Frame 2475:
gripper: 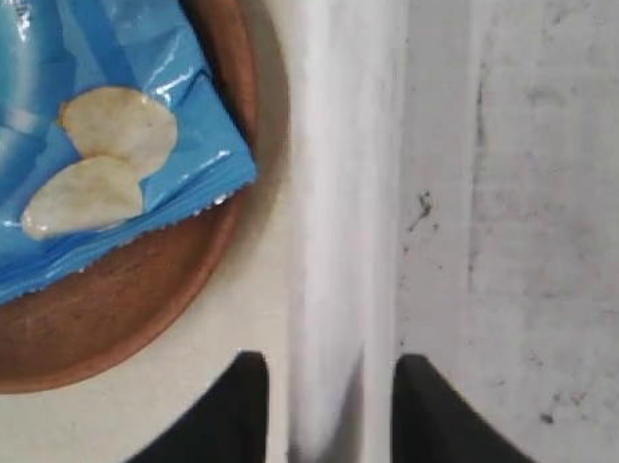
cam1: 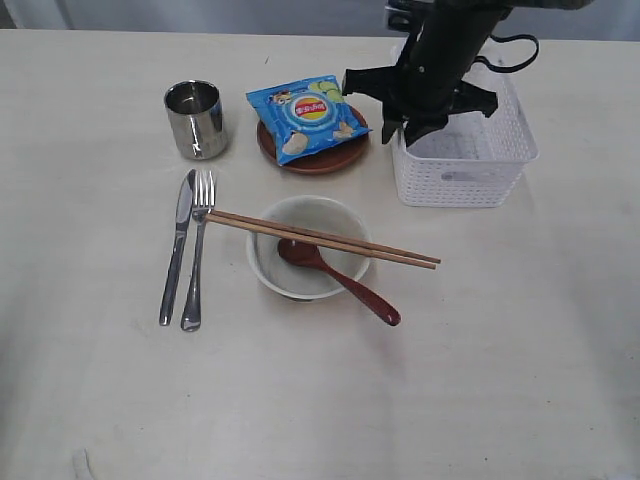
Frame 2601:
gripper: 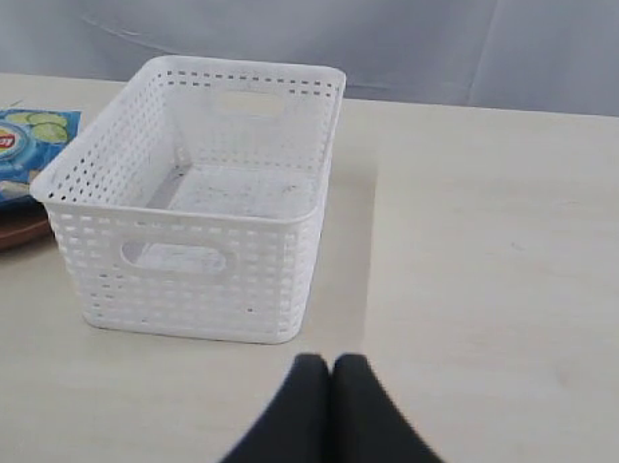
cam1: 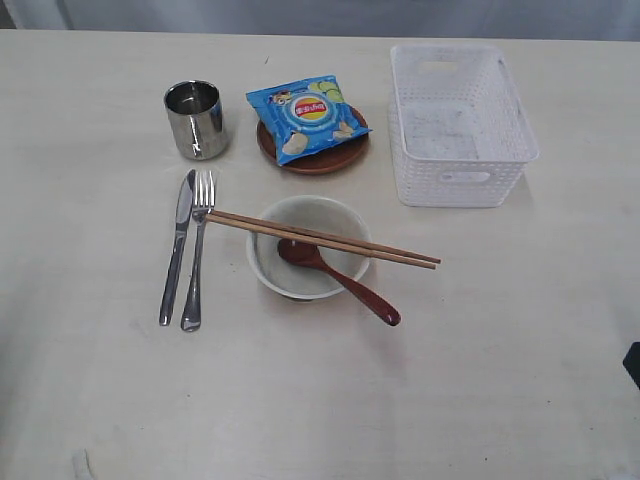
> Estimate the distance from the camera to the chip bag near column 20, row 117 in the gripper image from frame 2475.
I'd say 140 mm.
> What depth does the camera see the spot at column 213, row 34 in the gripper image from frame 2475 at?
It's 154 mm away.
